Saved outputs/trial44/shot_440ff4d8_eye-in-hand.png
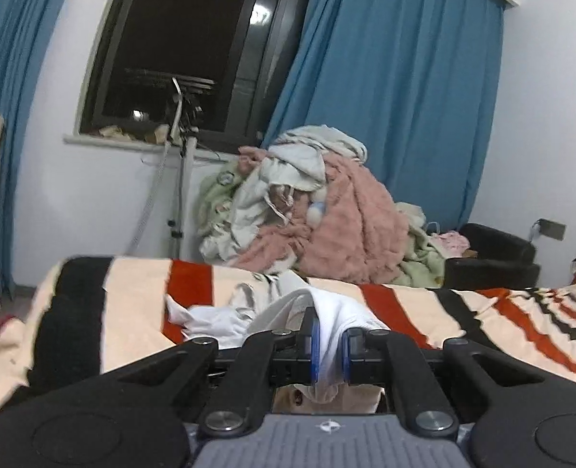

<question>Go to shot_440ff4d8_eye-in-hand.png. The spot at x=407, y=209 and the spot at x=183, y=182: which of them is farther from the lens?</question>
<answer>the spot at x=407, y=209</answer>
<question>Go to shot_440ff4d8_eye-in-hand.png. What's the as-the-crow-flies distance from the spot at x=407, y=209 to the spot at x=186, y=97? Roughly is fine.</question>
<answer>1.3 meters</answer>
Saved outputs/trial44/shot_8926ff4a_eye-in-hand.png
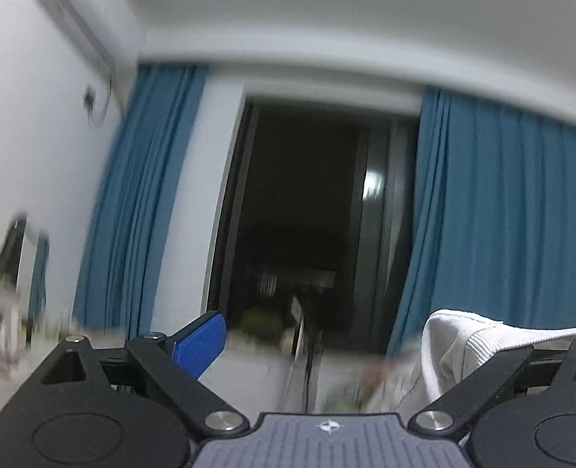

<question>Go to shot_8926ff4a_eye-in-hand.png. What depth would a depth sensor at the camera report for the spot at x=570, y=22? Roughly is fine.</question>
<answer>1.2 meters</answer>
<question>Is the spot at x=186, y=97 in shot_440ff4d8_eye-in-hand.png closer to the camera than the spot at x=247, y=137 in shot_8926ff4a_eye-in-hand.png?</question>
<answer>yes</answer>
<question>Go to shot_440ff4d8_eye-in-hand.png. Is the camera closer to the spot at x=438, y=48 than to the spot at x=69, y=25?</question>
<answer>no</answer>
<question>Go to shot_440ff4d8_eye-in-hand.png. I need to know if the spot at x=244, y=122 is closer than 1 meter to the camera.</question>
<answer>no</answer>
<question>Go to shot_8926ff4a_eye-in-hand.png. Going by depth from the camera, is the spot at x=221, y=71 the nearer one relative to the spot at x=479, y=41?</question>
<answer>no</answer>
